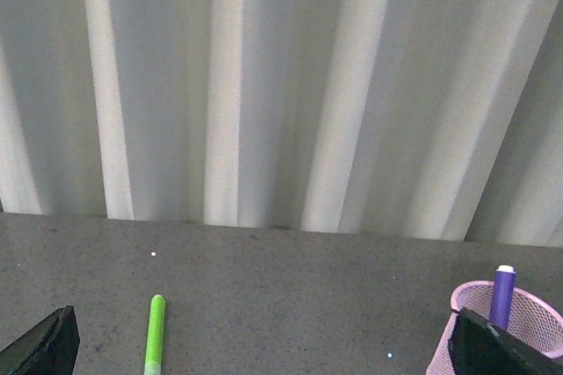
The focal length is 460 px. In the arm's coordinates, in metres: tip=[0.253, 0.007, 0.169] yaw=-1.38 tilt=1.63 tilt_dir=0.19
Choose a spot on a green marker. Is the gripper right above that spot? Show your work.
Green marker: pixel (152, 370)
Spot straight below the gripper: below the image
Offset right in the image ≈ -0.062 m
Offset up in the image ≈ 0.247 m
Image right, in the arm's axes = (cos(yaw), sin(yaw)) = (cos(-1.38), sin(-1.38)) = (0.190, -0.982)
Image up, in the arm's axes = (-sin(yaw), cos(yaw)) = (0.982, 0.190)
Move = offset right × image right + offset up × image up = -0.062 × (0.190, -0.982) + 0.247 × (0.982, 0.190) = (0.231, 0.108) m
New position = tip + move = (0.253, 0.007) + (0.231, 0.108) = (0.484, 0.115) m
Length of the move = √(0.231² + 0.108²) = 0.255 m
Lined up (within 0.02 m)? 0.255 ≥ 0.02, so no
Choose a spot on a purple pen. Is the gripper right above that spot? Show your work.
Purple pen: pixel (504, 274)
Spot straight below the gripper: below the image
Offset right in the image ≈ 0.249 m
Offset up in the image ≈ 0.262 m
Image right, in the arm's axes = (cos(yaw), sin(yaw)) = (cos(-1.38), sin(-1.38)) = (0.190, -0.982)
Image up, in the arm's axes = (-sin(yaw), cos(yaw)) = (0.982, 0.190)
Move = offset right × image right + offset up × image up = 0.249 × (0.190, -0.982) + 0.262 × (0.982, 0.190) = (0.305, -0.195) m
New position = tip + move = (0.253, 0.007) + (0.305, -0.195) = (0.558, -0.188) m
Length of the move = √(0.305² + (-0.195)²) = 0.362 m
Lined up (within 0.02 m)? 0.362 ≥ 0.02, so no
